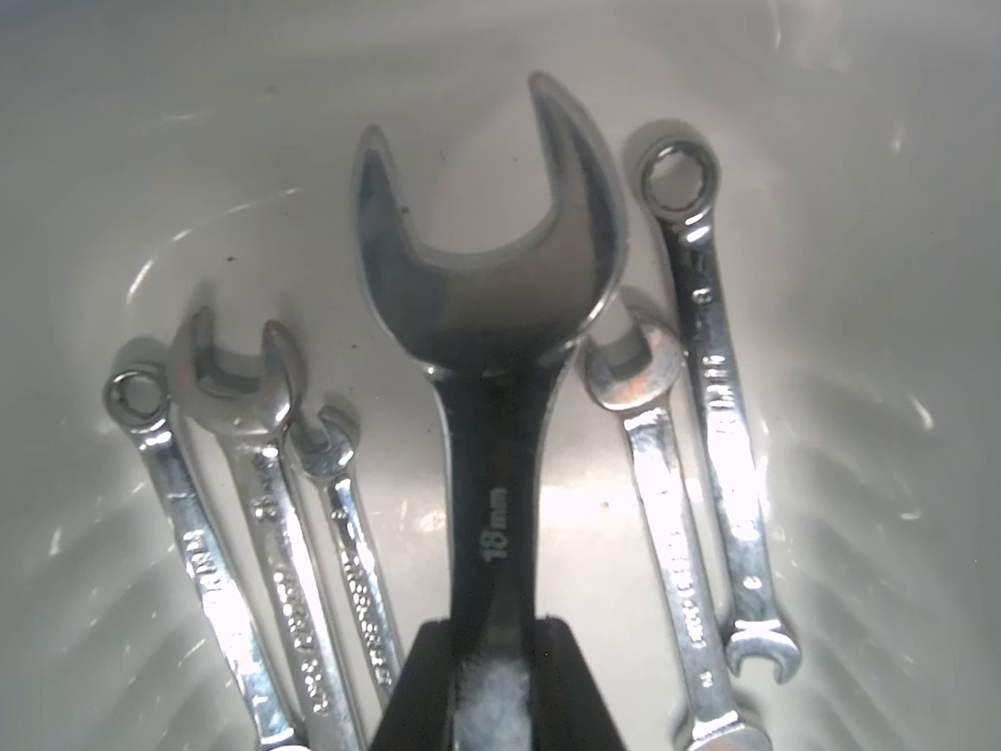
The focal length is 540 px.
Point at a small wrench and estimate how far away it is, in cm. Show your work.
Location: (757, 629)
Endpoints: (673, 139), (760, 657)
Apparent size = √((760 - 673)² + (657 - 139)²) = 525 px
Real size ≈ 11.6 cm
Distance = focal length · real size / apparent size = 540 · 11.6 / 525 = 11.9 cm
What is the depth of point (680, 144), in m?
0.096
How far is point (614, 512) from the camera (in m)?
0.121
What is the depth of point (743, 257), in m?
0.103
